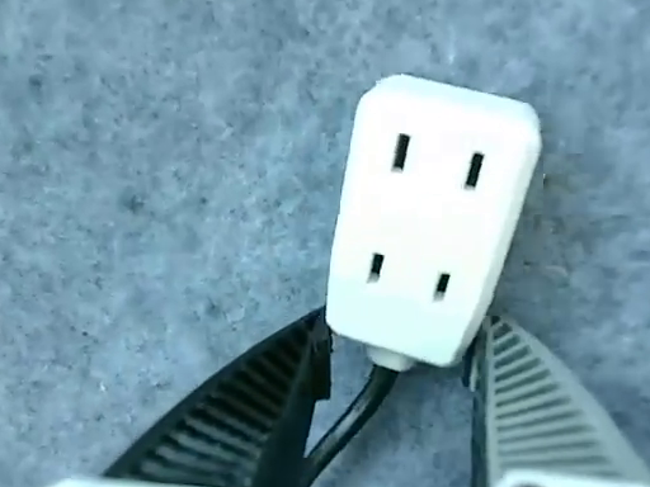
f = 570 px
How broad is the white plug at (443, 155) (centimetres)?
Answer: 2.9 cm.
